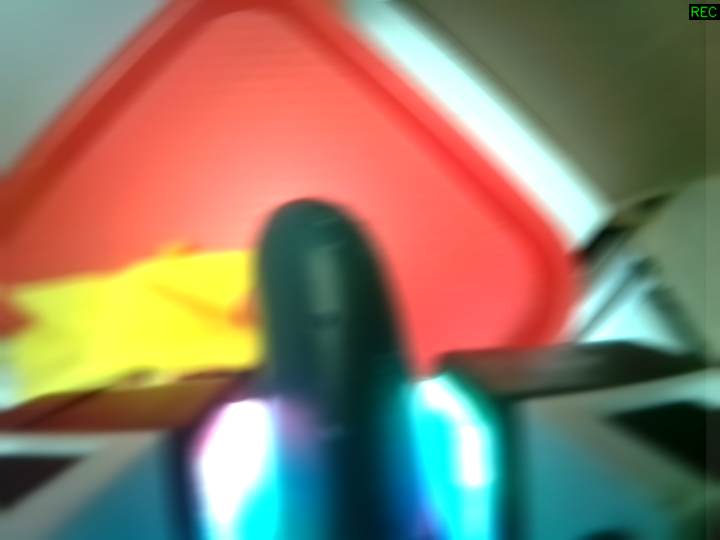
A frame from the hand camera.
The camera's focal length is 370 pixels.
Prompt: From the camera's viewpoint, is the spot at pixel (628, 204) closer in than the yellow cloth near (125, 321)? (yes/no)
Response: No.

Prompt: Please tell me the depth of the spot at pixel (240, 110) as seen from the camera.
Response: Approx. 0.219 m.

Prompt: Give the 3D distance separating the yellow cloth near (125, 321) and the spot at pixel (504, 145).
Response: Approx. 0.235 m.

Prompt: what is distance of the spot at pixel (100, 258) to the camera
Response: Approx. 0.217 m.

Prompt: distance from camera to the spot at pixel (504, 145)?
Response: Approx. 0.231 m.

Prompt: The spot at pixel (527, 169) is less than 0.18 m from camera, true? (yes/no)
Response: No.

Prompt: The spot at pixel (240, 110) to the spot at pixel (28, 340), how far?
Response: Approx. 0.182 m.

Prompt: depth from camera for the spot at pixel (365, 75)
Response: Approx. 0.216 m.

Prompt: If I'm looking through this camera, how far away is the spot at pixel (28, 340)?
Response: Approx. 0.199 m.

